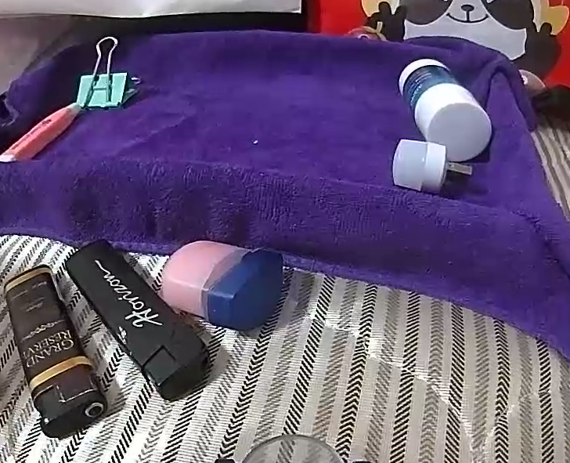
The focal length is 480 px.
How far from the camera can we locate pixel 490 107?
26.0 centimetres

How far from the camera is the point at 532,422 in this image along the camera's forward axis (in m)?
0.126

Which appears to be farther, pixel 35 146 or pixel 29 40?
pixel 29 40

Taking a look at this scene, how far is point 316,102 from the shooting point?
302mm

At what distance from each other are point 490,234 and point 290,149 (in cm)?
12.8

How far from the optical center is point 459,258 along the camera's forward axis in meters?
0.155

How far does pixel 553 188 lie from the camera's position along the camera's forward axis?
9.41 inches

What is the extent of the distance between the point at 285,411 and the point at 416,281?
0.068m

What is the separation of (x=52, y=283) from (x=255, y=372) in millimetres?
89

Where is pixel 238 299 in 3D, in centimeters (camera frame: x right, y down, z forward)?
(-1.4, 2.1, 14.6)

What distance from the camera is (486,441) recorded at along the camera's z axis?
123 mm

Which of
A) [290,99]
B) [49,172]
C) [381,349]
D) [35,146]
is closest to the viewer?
[381,349]

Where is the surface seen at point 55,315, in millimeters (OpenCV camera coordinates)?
(-82, 26, 156)

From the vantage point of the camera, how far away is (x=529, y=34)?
295 millimetres

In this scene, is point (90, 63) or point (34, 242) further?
point (90, 63)

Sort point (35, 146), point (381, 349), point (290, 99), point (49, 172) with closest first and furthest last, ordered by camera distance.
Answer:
point (381, 349), point (49, 172), point (35, 146), point (290, 99)

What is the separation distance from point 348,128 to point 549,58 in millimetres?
173

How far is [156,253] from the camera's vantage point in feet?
0.625

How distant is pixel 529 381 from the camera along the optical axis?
0.137 metres

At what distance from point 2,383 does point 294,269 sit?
0.116 m

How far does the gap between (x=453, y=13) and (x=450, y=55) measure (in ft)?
0.118

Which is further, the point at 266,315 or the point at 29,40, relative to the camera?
the point at 29,40

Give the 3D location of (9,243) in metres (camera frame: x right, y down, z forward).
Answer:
(-0.132, -0.001, 0.207)
